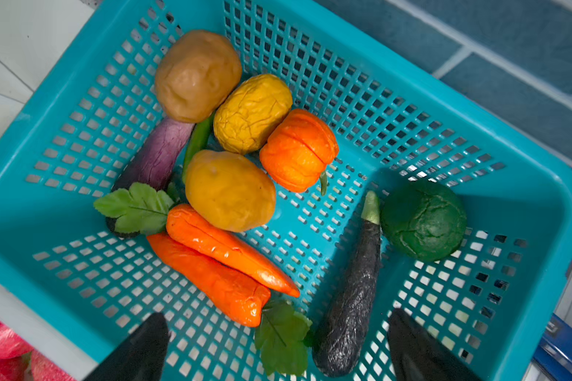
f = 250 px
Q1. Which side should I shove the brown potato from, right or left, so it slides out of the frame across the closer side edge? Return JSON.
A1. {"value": "right"}

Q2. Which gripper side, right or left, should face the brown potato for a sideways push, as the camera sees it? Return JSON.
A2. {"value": "left"}

